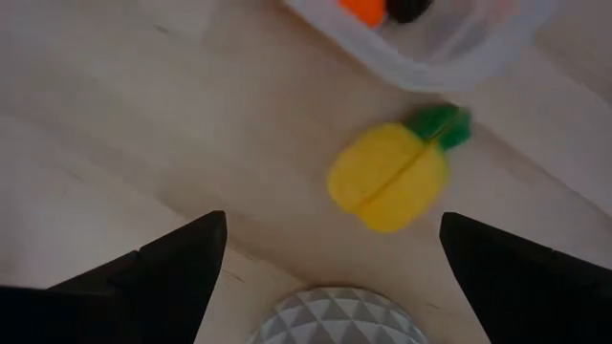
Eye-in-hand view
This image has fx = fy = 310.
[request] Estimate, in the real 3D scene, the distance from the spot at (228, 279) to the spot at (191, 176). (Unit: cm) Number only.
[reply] 6.4
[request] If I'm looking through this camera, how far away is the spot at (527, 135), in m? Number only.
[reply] 0.162
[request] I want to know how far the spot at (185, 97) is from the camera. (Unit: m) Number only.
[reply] 0.156
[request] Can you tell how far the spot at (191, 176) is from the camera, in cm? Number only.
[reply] 16.5
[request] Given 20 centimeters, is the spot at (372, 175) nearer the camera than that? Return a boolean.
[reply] True
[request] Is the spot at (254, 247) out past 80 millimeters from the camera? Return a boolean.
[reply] True
